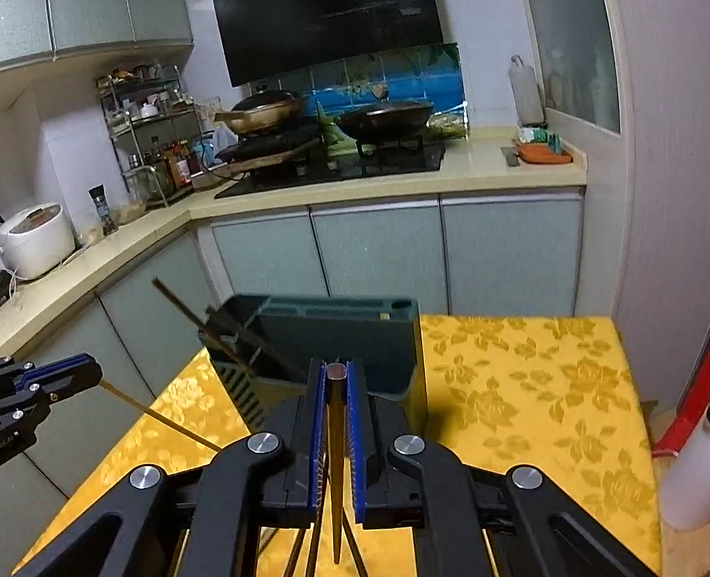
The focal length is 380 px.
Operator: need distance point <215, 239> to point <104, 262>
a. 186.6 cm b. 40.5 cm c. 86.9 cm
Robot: b.
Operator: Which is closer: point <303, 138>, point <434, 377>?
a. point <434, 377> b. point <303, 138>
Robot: a.
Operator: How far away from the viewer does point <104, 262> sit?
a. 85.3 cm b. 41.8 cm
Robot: a.
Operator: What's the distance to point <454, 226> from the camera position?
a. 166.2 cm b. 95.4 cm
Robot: b.
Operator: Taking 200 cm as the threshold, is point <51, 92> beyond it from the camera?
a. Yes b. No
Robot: b.
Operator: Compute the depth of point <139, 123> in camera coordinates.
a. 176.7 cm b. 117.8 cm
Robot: b.
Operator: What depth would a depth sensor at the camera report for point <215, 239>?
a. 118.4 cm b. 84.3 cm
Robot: a.
